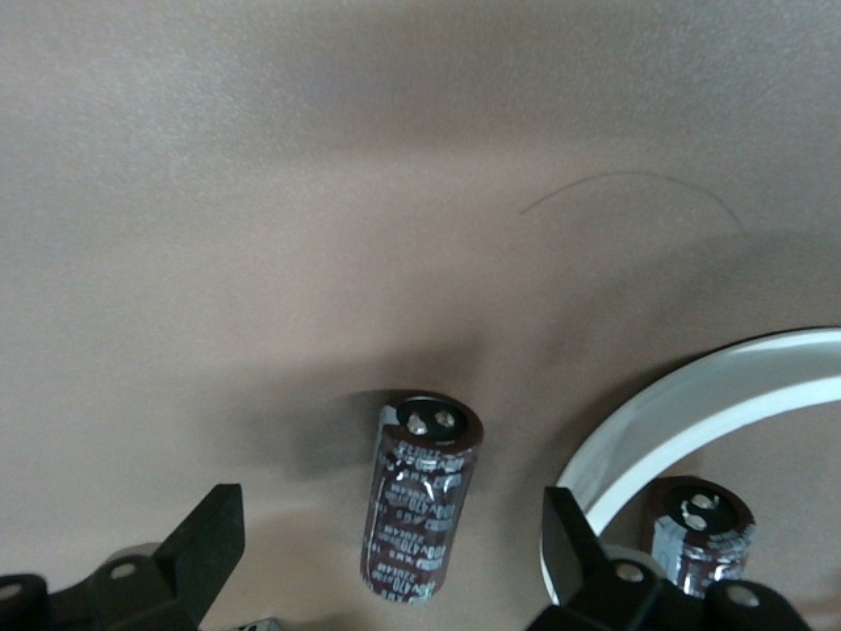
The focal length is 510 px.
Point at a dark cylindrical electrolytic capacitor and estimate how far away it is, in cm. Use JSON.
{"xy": [430, 433], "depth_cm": 14.2}
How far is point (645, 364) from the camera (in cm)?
15.5
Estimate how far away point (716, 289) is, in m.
0.145
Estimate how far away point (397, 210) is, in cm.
13.6
